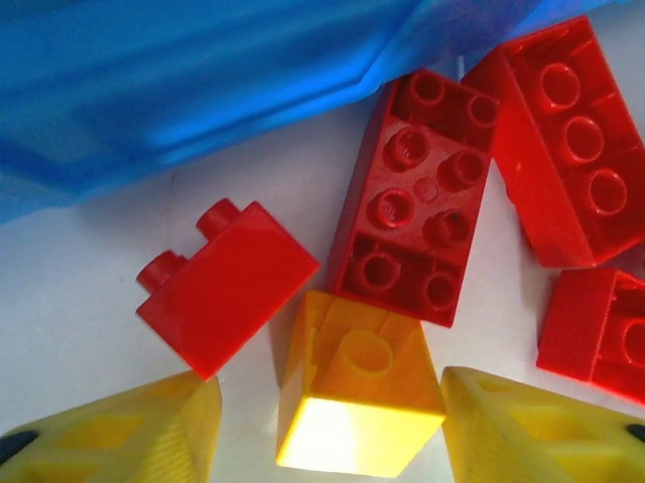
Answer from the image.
Q1. At what distance from the camera does the single yellow brick near [358, 397] appear, in metres?
A1. Close to 0.081 meters.

Q2. Length of the straight line joining the surface at [216, 279] and the single yellow brick near [358, 397], in metres?
A2. About 0.038 meters apart.

Q3. Depth to the surface at [578, 174], please. (Unit: metres)
A3. I'd estimate 0.108 meters.

Q4. How much distance lies between the surface at [565, 106] and the surface at [113, 183], point to point, in metres?
A4. 0.114 meters

Q5. distance from camera to the surface at [535, 321], in metres?
A5. 0.124 meters, roughly.

